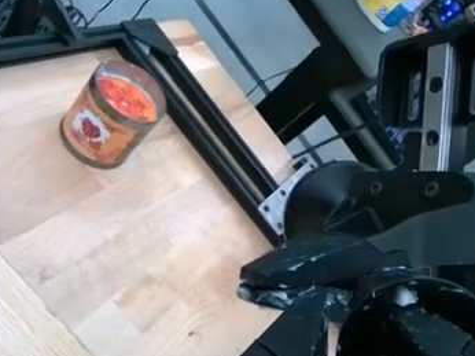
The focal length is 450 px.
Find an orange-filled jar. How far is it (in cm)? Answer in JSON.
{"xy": [116, 112], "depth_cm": 42.1}
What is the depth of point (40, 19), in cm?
50.0
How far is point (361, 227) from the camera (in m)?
0.160
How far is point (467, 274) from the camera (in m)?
0.158
